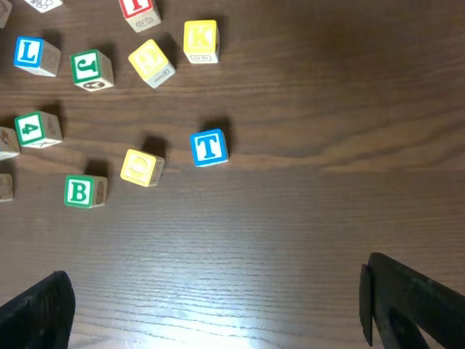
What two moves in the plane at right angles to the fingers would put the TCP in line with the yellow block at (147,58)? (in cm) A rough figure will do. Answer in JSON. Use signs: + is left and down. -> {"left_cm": 6, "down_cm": -5}
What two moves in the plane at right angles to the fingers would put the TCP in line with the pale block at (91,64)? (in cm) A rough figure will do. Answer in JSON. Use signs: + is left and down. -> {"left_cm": 12, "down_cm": -4}
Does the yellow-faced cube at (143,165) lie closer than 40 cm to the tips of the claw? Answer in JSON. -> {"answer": true}
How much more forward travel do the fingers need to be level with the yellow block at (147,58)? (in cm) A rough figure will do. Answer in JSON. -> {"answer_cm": 25}
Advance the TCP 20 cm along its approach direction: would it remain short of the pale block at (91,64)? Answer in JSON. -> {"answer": true}
